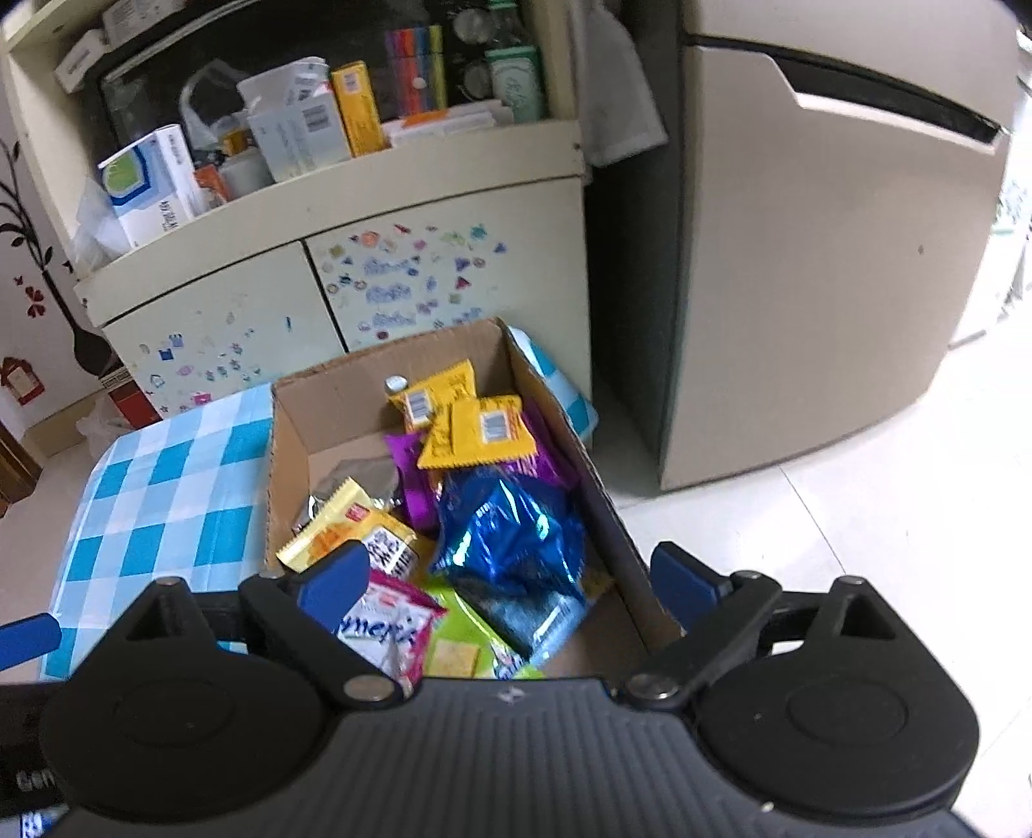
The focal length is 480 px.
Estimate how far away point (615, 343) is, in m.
0.657
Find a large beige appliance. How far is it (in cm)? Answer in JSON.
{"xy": [782, 272], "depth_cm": 40.2}
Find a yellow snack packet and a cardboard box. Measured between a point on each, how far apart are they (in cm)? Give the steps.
Yellow snack packet: pixel (417, 403), depth ≈ 35.9 cm
Cardboard box: pixel (331, 411), depth ≈ 36.7 cm
Gap across the image ≈ 7.4 cm
Depth gap = 36.7 - 35.9 = 0.8 cm
Total distance = √(gap across the image² + depth gap²) = √(7.4² + 0.8²) = 7.4 cm
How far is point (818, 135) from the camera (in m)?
0.294
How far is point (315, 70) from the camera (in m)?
0.262
